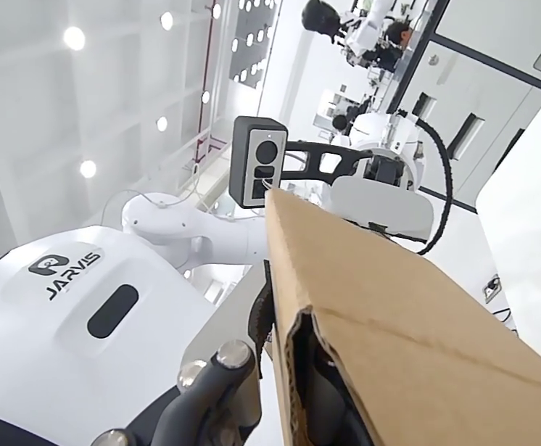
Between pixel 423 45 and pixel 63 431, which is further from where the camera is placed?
pixel 423 45

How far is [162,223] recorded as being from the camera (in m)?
0.548

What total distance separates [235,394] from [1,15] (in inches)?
169.81

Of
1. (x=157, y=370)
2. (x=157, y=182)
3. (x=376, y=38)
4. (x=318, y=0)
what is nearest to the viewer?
(x=157, y=370)

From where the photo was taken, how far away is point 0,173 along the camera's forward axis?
3.516m

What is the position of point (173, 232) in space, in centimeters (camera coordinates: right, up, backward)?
(-14.9, -1.5, -55.3)

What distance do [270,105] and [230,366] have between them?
21.951 ft

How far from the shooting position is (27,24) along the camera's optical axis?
3483mm

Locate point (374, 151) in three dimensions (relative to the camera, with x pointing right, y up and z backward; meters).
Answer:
(0.092, 0.065, -0.319)

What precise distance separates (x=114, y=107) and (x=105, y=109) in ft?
0.459

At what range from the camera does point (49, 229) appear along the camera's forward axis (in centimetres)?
418.3

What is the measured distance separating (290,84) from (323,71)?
0.611 meters

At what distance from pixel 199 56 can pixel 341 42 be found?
4.481 metres

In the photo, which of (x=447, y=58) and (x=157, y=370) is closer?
(x=157, y=370)

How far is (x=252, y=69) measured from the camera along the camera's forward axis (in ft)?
21.258

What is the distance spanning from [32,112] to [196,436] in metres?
4.468

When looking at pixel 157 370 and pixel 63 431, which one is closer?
pixel 63 431

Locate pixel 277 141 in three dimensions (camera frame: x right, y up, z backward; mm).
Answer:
(4, 63, -282)

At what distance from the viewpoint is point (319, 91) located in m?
5.957

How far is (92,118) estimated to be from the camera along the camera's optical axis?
4407mm

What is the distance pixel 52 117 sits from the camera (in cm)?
392.8

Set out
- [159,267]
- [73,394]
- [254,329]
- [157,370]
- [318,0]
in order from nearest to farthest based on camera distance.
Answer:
[254,329]
[73,394]
[157,370]
[159,267]
[318,0]

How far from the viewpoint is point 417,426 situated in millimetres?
65
